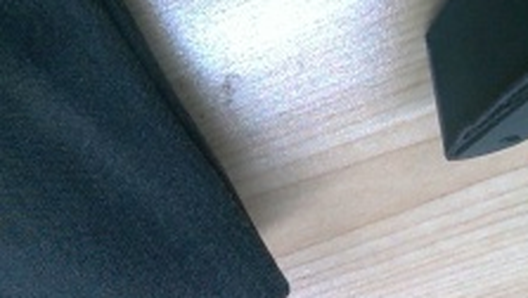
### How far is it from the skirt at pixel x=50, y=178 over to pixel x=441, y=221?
8.2 cm

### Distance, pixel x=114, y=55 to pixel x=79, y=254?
3.9 cm

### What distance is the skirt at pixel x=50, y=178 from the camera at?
9.1 cm

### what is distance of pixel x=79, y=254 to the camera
9.6 cm

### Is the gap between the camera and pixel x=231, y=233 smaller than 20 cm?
yes

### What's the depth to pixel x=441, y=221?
11.7 cm

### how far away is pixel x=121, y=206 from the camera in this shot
9.4 cm

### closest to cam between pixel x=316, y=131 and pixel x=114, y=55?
pixel x=114, y=55

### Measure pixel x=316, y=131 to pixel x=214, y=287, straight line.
3.7 cm

